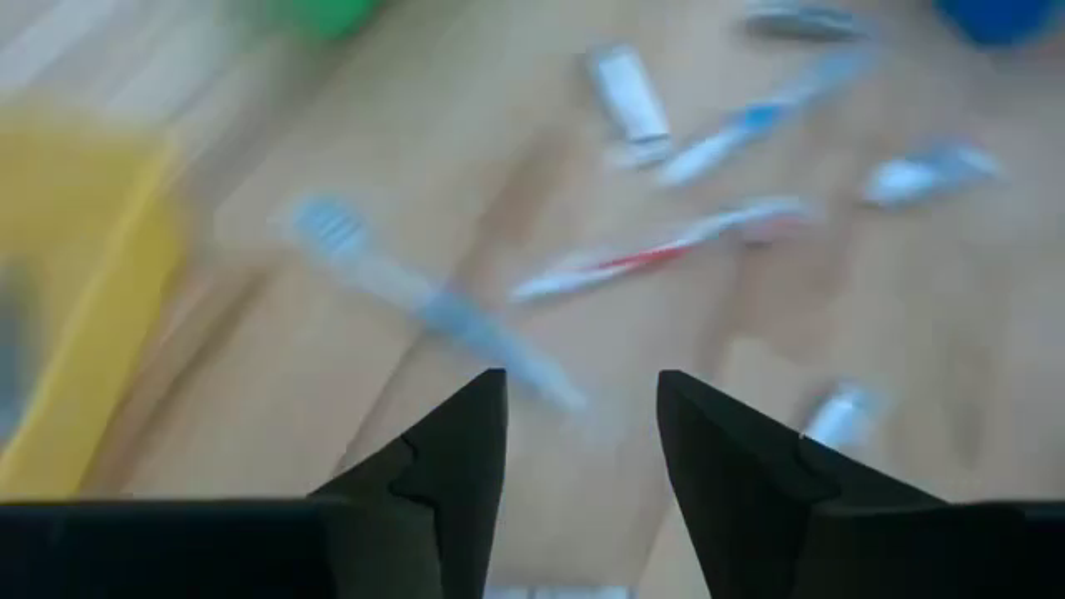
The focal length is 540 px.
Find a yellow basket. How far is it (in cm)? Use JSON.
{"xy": [90, 223], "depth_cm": 24.2}
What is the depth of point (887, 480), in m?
0.06
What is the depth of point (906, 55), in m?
0.36
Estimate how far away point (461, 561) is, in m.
0.07
